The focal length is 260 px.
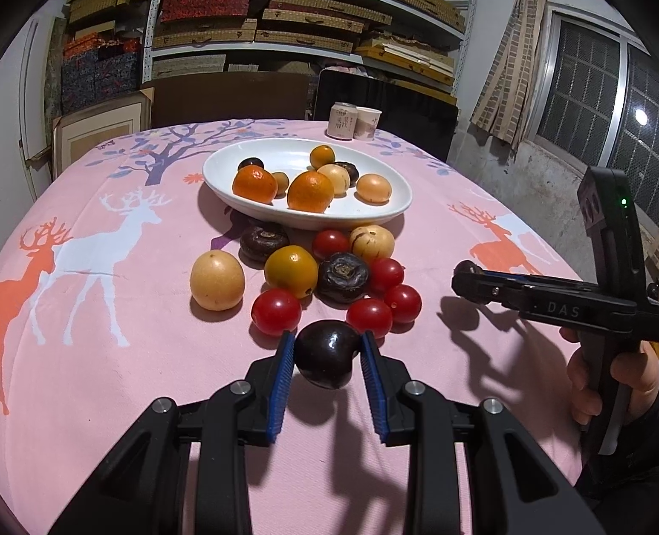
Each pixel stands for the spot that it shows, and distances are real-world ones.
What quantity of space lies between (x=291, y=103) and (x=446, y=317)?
54.66 inches

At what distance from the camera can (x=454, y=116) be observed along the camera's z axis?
1.428m

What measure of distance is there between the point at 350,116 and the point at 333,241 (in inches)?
18.48

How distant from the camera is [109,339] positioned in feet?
0.408

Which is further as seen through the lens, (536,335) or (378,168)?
(378,168)

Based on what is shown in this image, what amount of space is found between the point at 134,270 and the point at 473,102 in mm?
2004

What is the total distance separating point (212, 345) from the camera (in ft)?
0.483

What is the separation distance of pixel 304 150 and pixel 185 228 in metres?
0.246

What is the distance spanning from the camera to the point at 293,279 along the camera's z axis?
0.173 meters

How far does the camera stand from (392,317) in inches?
6.68

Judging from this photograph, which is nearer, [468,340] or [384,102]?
[468,340]

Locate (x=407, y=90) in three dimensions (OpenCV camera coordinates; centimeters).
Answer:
(46.3, -105.0, 125.0)

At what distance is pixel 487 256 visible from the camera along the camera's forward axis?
0.295 meters

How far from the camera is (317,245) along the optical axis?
216 mm

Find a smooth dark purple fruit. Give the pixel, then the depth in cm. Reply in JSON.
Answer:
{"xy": [326, 354], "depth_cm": 10.9}

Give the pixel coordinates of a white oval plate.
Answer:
[365, 211]

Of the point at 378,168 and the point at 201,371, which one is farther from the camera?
the point at 378,168

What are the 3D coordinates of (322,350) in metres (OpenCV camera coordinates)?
(-0.003, 0.036, 0.110)

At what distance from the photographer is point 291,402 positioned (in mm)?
132
